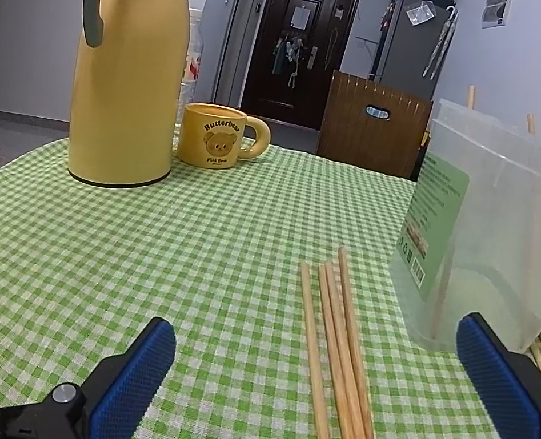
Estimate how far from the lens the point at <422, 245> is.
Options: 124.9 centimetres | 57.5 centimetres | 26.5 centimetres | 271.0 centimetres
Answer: 26.5 centimetres
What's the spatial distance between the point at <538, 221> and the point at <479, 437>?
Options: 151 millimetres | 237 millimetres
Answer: 151 millimetres
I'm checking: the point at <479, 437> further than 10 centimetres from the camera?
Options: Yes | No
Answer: Yes
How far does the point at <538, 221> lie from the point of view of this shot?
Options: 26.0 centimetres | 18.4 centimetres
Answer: 18.4 centimetres
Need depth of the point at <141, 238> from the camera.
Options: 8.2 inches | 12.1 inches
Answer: 12.1 inches
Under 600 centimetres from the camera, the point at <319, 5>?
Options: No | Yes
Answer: Yes
